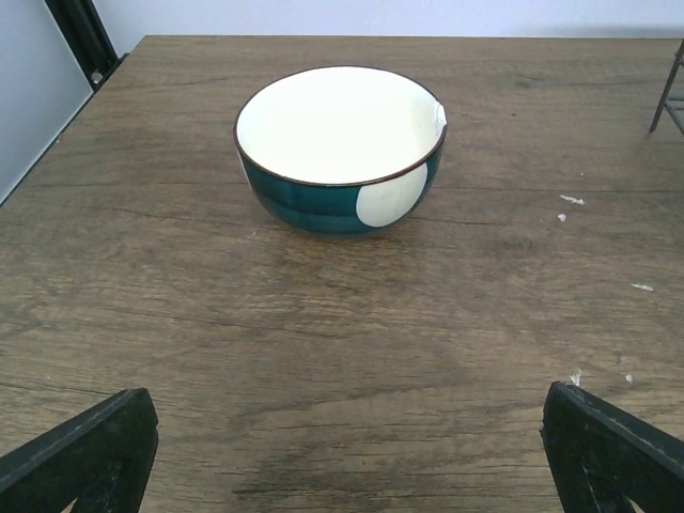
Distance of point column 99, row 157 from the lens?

about 12.3 inches

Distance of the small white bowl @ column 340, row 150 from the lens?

about 10.8 inches

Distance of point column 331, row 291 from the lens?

about 9.1 inches

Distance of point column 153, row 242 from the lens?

about 10.1 inches

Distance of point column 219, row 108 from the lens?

about 13.7 inches

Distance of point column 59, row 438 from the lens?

about 2.7 inches

